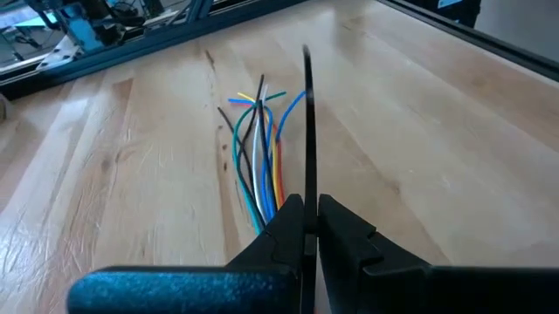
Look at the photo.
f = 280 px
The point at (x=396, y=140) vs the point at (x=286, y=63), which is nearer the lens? The point at (x=396, y=140) is in front.
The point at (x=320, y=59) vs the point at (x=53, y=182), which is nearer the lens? The point at (x=53, y=182) is in front.
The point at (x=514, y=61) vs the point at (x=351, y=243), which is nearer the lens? The point at (x=351, y=243) is in front.
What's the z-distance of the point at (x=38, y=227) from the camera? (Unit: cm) The point at (x=38, y=227) sits about 19.6cm away.
